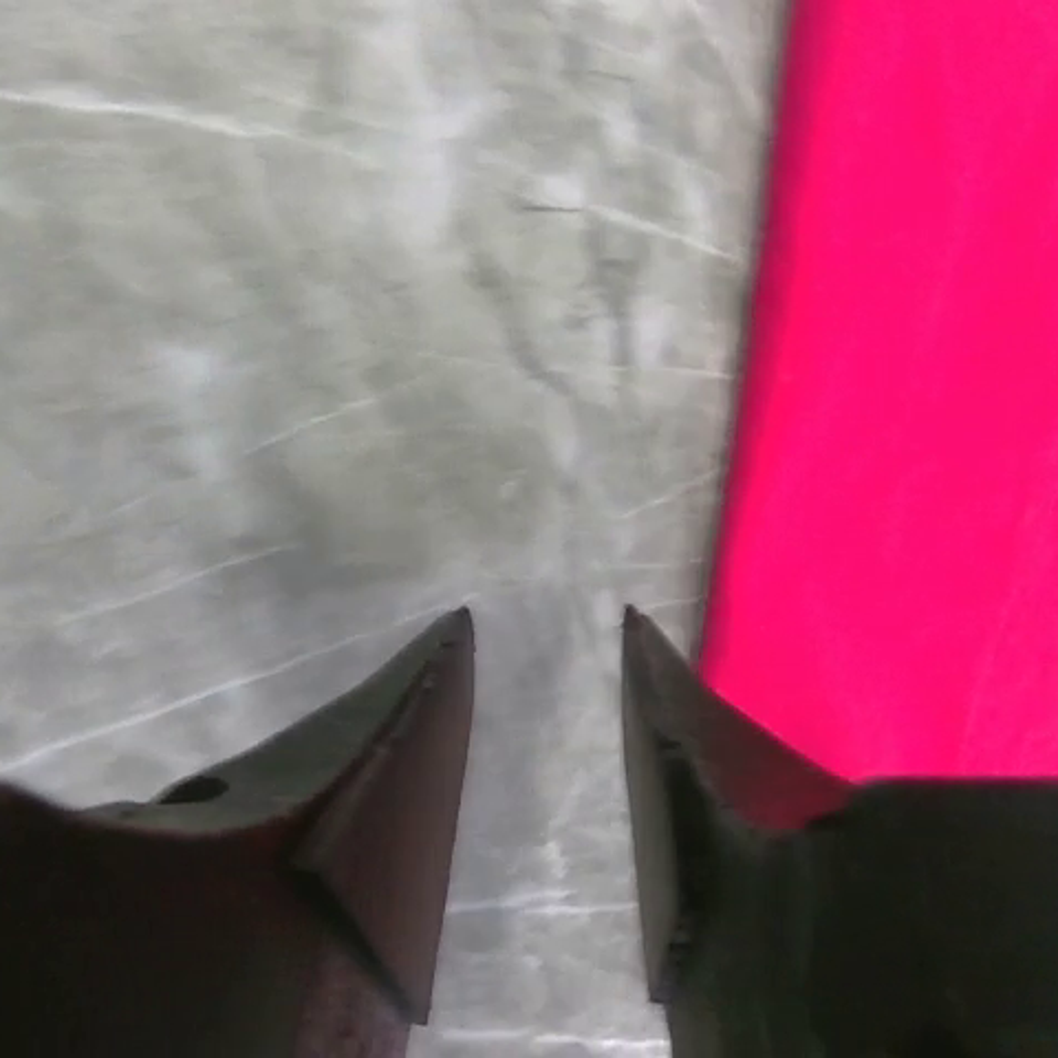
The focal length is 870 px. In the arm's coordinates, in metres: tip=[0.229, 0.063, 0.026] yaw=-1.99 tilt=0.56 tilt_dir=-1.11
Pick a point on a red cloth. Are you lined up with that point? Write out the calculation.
Red cloth: at (1001, 417)
Spot straight below the gripper: (508, 577)
Error right in the image ≈ 0.114 m
Error up in the image ≈ 0.020 m
Image right, in the arm's axes = (cos(yaw), sin(yaw)) = (cos(-1.99), sin(-1.99)) = (-0.407, -0.913)
Image up, in the arm's axes = (-sin(yaw), cos(yaw)) = (0.913, -0.407)
Move = error right × image right + error up × image up = 0.114 × (-0.407, -0.913) + 0.020 × (0.913, -0.407) = (-0.028, -0.112) m
Goal = tip + move = (0.229, 0.063) + (-0.028, -0.112) = (0.201, -0.049) m
Distance to move = √((-0.028)² + (-0.112)²) = 0.115 m
Lined up (within 0.02 m)? 0.115 ≥ 0.02, so no
